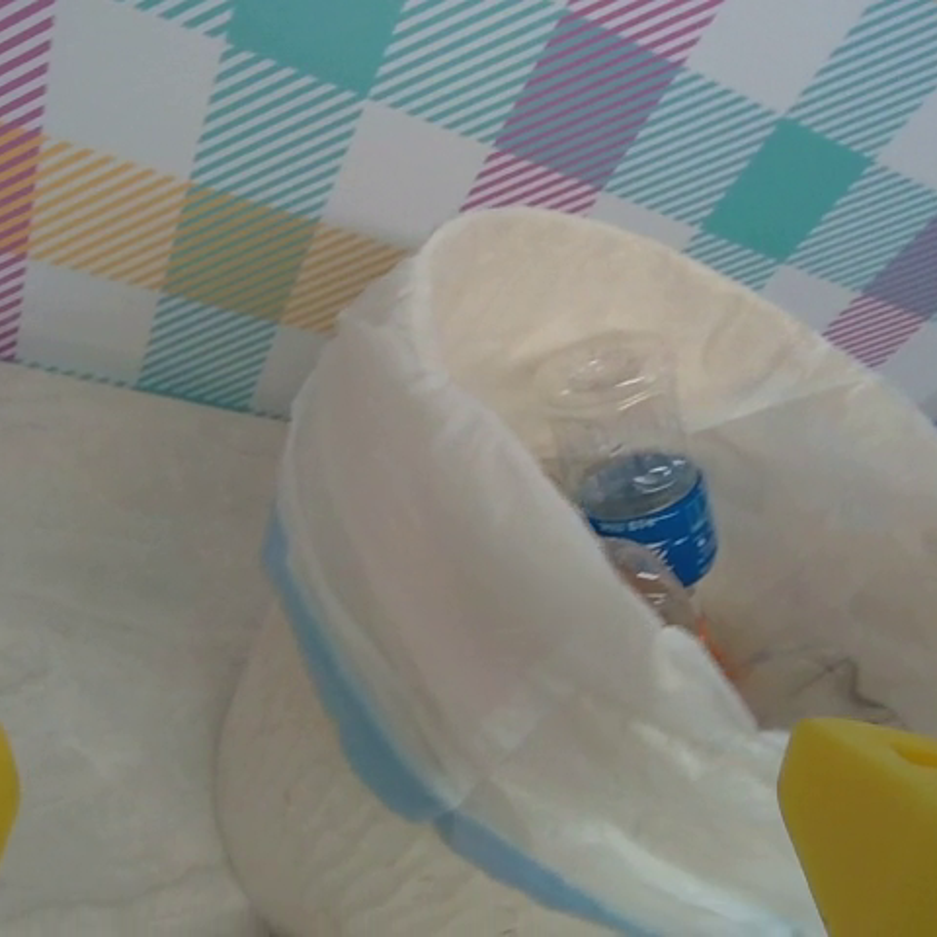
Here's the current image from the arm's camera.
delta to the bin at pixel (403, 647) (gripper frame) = 0.003 m to the right, 0.057 m down, 0.092 m forward
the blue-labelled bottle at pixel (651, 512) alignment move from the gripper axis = 0.122 m to the right, 0.102 m down
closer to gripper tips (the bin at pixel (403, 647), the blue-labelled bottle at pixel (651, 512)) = the bin
